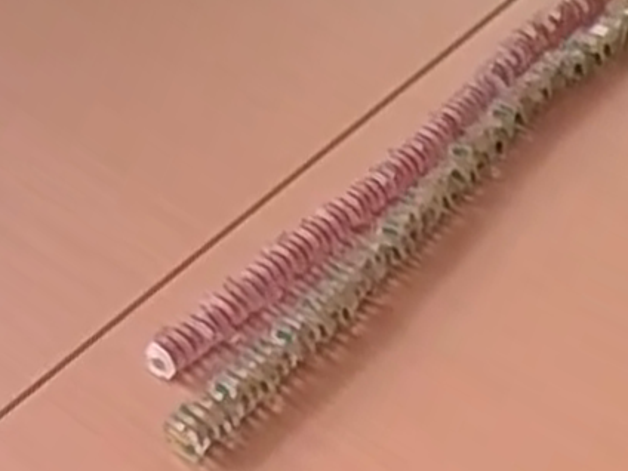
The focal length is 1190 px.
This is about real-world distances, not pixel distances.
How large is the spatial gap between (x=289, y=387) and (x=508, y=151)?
137 millimetres

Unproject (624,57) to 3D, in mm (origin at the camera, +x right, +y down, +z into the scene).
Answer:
(128, -74, 488)

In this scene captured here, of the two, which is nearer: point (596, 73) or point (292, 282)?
point (292, 282)

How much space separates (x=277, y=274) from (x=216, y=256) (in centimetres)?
3.3

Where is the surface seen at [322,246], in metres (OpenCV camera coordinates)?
(0.003, 0.004, 0.418)

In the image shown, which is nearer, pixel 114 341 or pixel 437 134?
pixel 114 341

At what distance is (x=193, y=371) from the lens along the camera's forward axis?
390mm

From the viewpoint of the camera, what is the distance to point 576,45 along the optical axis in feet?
1.569

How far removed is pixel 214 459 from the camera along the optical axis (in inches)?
14.36

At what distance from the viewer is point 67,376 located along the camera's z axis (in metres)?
0.392

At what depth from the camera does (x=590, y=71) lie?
0.479 meters

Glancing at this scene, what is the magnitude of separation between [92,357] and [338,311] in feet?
0.274

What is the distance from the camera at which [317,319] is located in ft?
1.284

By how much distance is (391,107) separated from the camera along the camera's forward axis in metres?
0.483

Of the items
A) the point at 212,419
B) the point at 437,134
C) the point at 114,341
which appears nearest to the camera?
the point at 212,419

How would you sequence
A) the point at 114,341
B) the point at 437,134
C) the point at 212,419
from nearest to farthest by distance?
the point at 212,419 → the point at 114,341 → the point at 437,134

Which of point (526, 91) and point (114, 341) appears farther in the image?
point (526, 91)

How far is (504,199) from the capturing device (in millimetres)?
441

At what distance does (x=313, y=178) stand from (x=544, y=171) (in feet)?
0.290

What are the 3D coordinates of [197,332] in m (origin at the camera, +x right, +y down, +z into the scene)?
(-0.038, 0.032, 0.391)

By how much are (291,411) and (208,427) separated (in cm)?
2.9

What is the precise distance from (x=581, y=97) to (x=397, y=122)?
0.075 meters

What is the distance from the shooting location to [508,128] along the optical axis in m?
0.454
